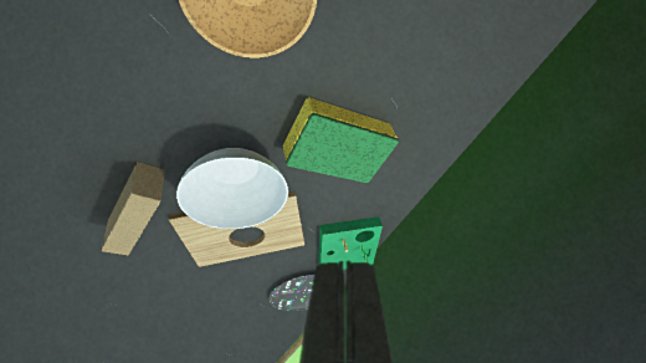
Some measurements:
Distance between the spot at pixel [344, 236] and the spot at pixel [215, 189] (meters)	0.215
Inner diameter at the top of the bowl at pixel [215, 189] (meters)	0.113
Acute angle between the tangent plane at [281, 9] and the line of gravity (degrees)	48
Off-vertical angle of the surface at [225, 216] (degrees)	23
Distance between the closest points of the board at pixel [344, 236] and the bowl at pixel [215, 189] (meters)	0.126
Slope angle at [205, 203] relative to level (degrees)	58
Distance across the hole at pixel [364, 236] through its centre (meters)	0.032
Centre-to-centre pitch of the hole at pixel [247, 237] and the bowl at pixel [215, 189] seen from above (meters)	0.136
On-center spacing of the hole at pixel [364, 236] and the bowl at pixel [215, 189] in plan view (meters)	0.243
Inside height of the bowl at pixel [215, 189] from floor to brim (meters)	0.046
